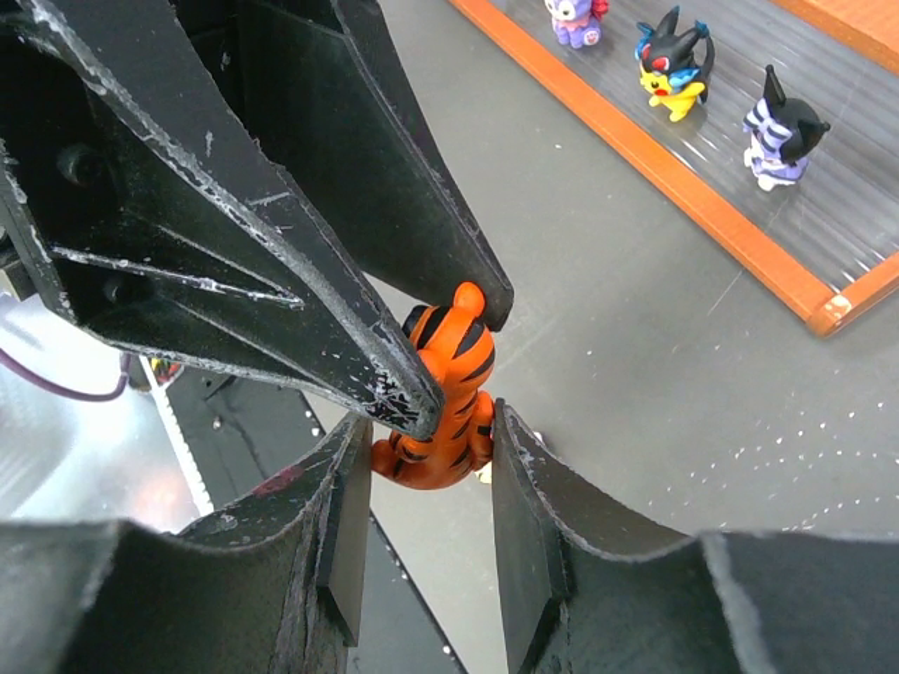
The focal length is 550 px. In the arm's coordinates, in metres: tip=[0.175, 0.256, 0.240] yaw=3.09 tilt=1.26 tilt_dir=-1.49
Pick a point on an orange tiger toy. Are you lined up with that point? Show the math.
Orange tiger toy: pixel (451, 337)
Going straight down, the gripper lands at: (435, 416)
Offset right in the image ≈ 0.017 m
Offset up in the image ≈ 0.009 m
Image right, in the arm's axes = (cos(yaw), sin(yaw)) = (cos(3.09), sin(3.09)) = (-0.999, 0.052)
Image up, in the arm's axes = (-sin(yaw), cos(yaw)) = (-0.052, -0.999)
Move = offset right * image right + offset up * image up = 0.017 * (-0.999, 0.052) + 0.009 * (-0.052, -0.999) = (-0.017, -0.008) m
New position = tip + move = (0.175, 0.256) + (-0.017, -0.008) = (0.158, 0.248) m
Length of the move = sqrt((-0.017)^2 + (-0.008)^2) = 0.019 m
Lined up (within 0.02 m)? 0.019 < 0.02, so yes
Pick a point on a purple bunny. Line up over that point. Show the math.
Purple bunny: pixel (579, 24)
Going straight down, the gripper lands at: (435, 416)
Offset right in the image ≈ 0.037 m
Offset up in the image ≈ 0.331 m
Image right, in the arm's axes = (cos(yaw), sin(yaw)) = (cos(3.09), sin(3.09)) = (-0.999, 0.052)
Image up, in the arm's axes = (-sin(yaw), cos(yaw)) = (-0.052, -0.999)
Move = offset right * image right + offset up * image up = 0.037 * (-0.999, 0.052) + 0.331 * (-0.052, -0.999) = (-0.054, -0.329) m
New position = tip + move = (0.175, 0.256) + (-0.054, -0.329) = (0.121, -0.073) m
Length of the move = sqrt((-0.054)^2 + (-0.329)^2) = 0.333 m
Lined up to begin with (within 0.02 m)? 0.333 >= 0.02, so no
